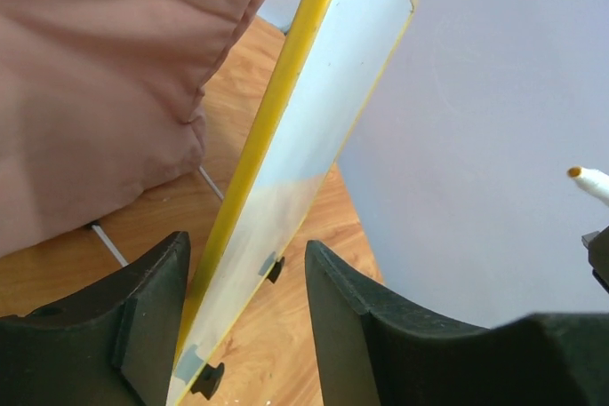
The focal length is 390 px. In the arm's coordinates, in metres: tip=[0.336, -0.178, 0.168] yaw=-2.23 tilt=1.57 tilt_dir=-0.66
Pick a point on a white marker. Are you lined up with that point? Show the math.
White marker: pixel (593, 179)
Going straight down, the gripper lands at: (245, 244)
Offset right in the picture ~ 0.051 m
Offset up in the picture ~ 0.006 m
Picture right, in the arm's axes = (cos(yaw), sin(yaw)) = (cos(-2.23), sin(-2.23)) = (-0.612, -0.790)
Picture up, in the arm's axes = (-sin(yaw), cos(yaw)) = (0.790, -0.612)
Move = offset right * picture right + offset up * picture up = 0.051 * (-0.612, -0.790) + 0.006 * (0.790, -0.612) = (-0.026, -0.044) m
New position = tip + move = (0.336, -0.178) + (-0.026, -0.044) = (0.310, -0.222) m
Length of the move = sqrt((-0.026)**2 + (-0.044)**2) = 0.051 m
Lined up (within 0.02 m)? 0.051 >= 0.02, so no
